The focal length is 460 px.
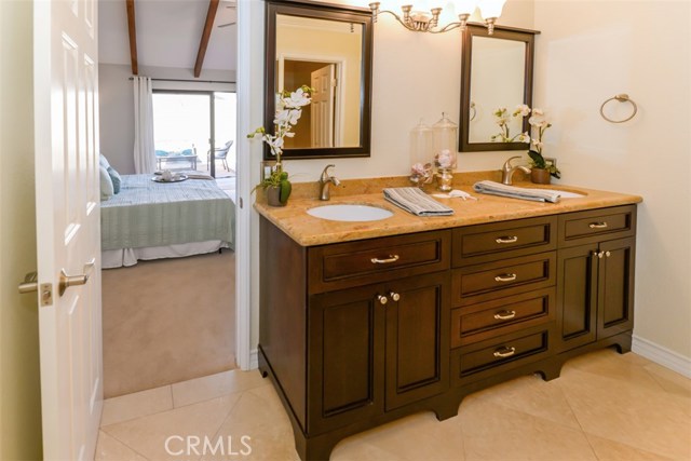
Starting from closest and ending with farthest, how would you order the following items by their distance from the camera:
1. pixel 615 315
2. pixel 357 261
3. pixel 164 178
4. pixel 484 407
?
pixel 357 261 → pixel 484 407 → pixel 615 315 → pixel 164 178

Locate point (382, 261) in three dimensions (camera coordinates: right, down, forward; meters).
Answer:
(0.14, 0.12, 1.77)

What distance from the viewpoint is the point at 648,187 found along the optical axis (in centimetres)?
246

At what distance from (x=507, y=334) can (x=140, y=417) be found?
5.53ft

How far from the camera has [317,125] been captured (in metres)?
2.34

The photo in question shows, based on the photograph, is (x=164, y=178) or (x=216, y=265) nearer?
(x=216, y=265)

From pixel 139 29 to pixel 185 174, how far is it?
228 cm

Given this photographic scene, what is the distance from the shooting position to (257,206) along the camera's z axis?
2219 mm

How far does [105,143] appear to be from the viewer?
7941mm

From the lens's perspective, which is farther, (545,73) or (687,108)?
(545,73)

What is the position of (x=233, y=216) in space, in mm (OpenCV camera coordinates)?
(-1099, -138, 4570)

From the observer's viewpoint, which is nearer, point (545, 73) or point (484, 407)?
point (484, 407)

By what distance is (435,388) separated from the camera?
1.98 meters

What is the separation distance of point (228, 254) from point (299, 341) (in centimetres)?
305

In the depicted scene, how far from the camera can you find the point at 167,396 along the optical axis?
2195mm

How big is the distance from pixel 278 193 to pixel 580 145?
1.87 m

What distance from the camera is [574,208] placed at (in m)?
2.24

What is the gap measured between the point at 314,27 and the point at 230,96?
7.04 m

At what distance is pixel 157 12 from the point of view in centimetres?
620

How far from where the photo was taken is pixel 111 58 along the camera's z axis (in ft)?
24.4

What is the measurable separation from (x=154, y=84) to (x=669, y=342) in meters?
8.11

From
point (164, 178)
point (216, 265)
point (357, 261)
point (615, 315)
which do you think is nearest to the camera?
point (357, 261)

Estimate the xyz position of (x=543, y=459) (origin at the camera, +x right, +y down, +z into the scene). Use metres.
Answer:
(0.76, 0.88, 1.79)
